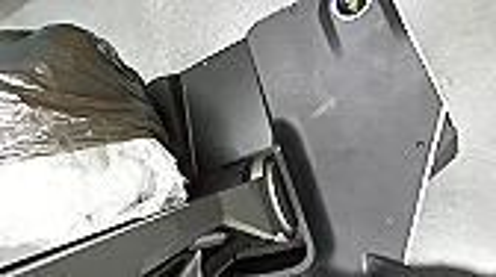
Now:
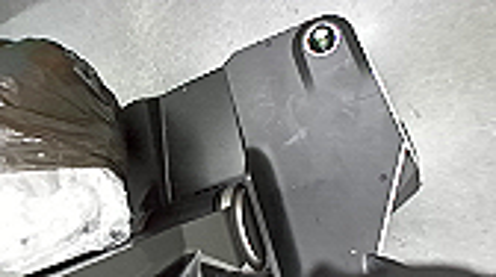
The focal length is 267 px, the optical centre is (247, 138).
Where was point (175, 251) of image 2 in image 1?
[215, 217]
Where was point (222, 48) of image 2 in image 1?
[240, 22]
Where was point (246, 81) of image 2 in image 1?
[270, 51]
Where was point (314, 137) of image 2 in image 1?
[344, 105]
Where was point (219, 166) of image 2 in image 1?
[245, 140]
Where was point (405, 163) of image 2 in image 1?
[444, 129]
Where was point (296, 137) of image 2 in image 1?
[326, 106]
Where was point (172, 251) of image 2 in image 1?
[213, 217]
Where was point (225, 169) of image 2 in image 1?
[252, 142]
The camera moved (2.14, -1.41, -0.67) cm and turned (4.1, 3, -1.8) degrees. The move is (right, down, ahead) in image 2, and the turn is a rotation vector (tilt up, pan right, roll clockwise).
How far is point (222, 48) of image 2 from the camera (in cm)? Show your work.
Match in image 1: (240, 22)
Lens distortion: small
Without the rotation = (240, 22) rotated by (-4.1, -3, 1.8) degrees = (230, 43)
Disparity in x = 230 − 222 = 8 px, too small to triangulate
Estimated depth ≈ 81.3 cm
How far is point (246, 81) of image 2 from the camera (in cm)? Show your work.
Match in image 1: (270, 51)
Lens distortion: small
Without the rotation = (270, 51) rotated by (-4.1, -3, 1.8) degrees = (258, 72)
Disparity in x = 258 − 246 = 12 px
Pixels from centre = 258 − 247 = 11 px
Depth = (focal length × move right − pixels from centre × move ahead) ÷ disparity = (267 × 2.14 − 11 × (-0.67)) ÷ 12 = (571.38 − (-7.37)) ÷ 12 = 578.75 ÷ 12 = 48.2 cm
